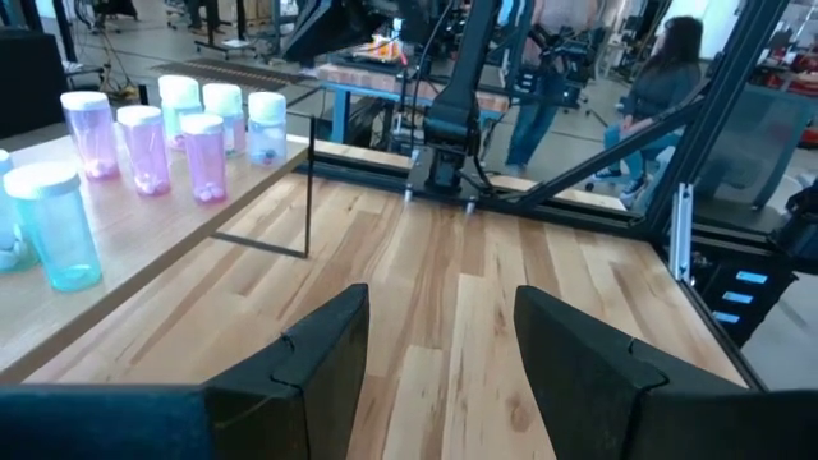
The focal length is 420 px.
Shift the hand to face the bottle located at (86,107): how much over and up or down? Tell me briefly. About 9.4 inches to the left and 1.6 inches up.
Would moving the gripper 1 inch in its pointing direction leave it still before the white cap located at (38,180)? Yep
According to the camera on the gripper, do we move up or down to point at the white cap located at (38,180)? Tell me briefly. Direction: up.
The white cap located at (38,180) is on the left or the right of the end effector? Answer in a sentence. That's left.
